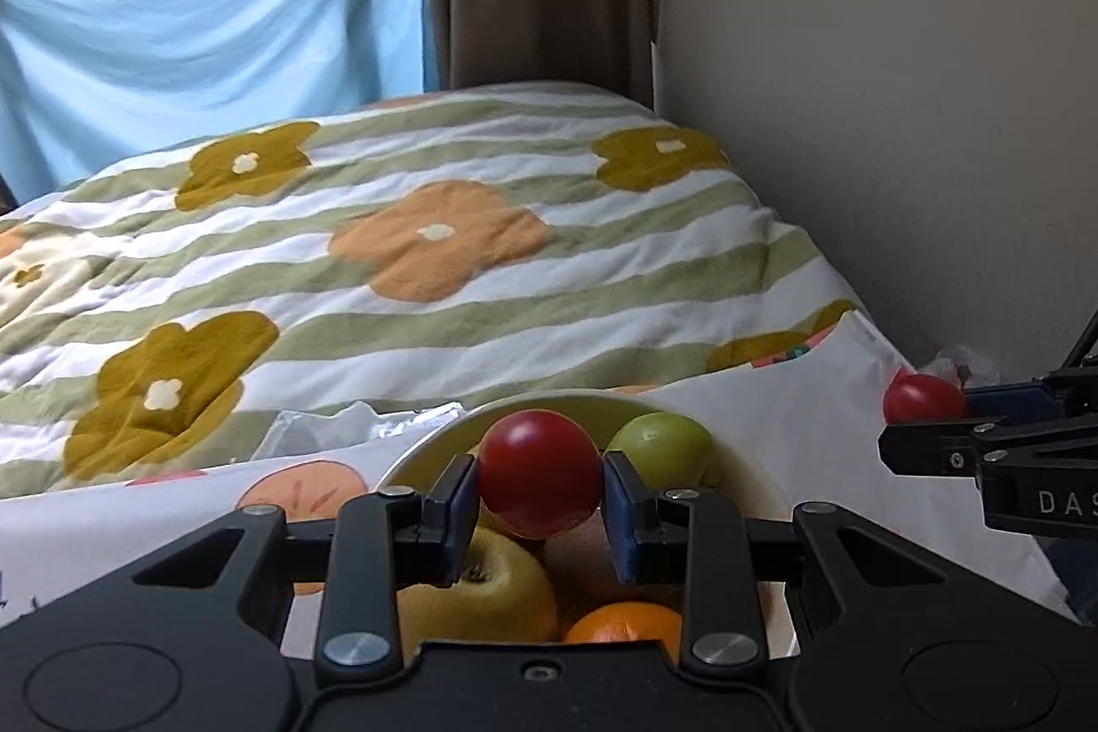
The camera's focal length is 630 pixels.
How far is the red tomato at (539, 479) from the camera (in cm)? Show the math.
Physical span ≈ 3.1 cm
Edges: (537, 409), (541, 537)
Span in pixels = sqrt((541 - 537)^2 + (537 - 409)^2) = 128 px
Depth = focal length * physical span / span in pixels = 630 * 3.1 / 128 = 15.3 cm
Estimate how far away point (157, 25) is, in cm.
114.5
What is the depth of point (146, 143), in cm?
129.1
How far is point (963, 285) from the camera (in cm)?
73.2
